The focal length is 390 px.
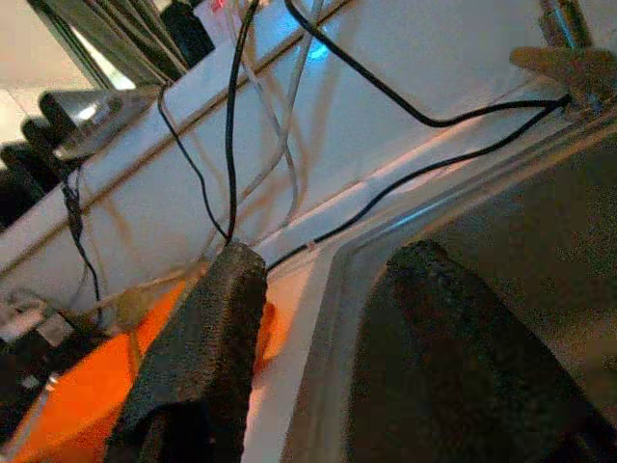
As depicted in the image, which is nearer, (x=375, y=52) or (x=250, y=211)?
(x=375, y=52)

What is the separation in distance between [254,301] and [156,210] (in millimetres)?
435

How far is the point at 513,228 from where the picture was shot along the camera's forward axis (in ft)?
0.99

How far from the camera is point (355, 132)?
403mm

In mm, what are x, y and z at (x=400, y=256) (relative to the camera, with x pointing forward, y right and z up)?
(104, 25, -8)

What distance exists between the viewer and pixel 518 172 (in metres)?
0.30

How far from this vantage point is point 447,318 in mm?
74

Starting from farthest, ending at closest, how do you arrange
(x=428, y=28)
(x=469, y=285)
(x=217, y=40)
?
(x=217, y=40) → (x=428, y=28) → (x=469, y=285)

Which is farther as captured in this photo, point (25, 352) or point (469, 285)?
point (25, 352)

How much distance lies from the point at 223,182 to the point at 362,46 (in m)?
0.21

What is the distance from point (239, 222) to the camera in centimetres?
46.9

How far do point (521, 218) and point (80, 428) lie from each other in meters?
0.35

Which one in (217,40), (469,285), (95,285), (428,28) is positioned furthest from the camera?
(95,285)

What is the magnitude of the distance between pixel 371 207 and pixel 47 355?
1.515 feet

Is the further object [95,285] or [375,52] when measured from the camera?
[95,285]

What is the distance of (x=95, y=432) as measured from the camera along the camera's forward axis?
0.25 metres

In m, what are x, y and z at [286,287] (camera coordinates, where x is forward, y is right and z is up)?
(0.372, -0.019, -0.061)

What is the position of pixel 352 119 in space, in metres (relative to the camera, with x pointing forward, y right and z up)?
(0.398, 0.047, 0.108)

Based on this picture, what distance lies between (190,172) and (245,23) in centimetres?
17.5

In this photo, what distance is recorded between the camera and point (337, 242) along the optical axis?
39.7 cm

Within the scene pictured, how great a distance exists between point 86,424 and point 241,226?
0.26 m

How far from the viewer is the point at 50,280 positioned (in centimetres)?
56.6

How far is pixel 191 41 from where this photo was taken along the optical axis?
44.8cm
